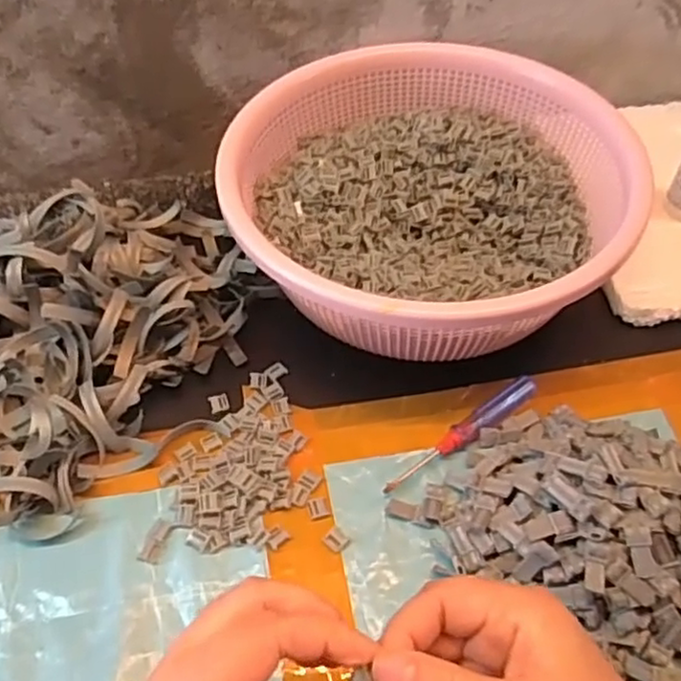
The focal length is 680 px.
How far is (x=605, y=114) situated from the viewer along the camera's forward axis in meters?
0.467

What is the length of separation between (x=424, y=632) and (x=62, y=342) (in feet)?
0.980

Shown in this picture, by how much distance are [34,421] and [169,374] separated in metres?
0.087

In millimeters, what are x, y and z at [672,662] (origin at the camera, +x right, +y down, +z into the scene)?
(171, 165, 349)

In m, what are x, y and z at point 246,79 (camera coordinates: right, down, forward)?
(-0.075, -0.209, 0.544)

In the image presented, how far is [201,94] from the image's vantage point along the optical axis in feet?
1.791

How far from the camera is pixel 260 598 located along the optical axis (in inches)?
10.44

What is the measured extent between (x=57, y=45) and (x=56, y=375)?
248 mm

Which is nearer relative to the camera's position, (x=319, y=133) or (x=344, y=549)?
(x=344, y=549)

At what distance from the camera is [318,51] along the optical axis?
534mm

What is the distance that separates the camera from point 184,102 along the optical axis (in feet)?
1.809

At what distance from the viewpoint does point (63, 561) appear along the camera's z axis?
1.264ft

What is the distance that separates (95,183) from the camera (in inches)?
23.48

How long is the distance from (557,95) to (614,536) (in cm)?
31.1

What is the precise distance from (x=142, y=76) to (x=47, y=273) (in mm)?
183

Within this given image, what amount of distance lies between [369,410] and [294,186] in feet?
0.552

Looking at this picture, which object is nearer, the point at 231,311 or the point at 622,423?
the point at 622,423

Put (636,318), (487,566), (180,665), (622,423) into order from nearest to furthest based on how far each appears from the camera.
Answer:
1. (180,665)
2. (487,566)
3. (622,423)
4. (636,318)

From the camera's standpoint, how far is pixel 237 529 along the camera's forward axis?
15.35 inches

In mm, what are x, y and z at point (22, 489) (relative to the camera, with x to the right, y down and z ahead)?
(-186, 87, 397)

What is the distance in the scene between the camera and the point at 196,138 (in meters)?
0.576

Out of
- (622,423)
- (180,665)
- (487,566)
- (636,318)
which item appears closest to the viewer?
(180,665)

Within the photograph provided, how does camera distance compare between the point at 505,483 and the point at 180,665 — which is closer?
the point at 180,665
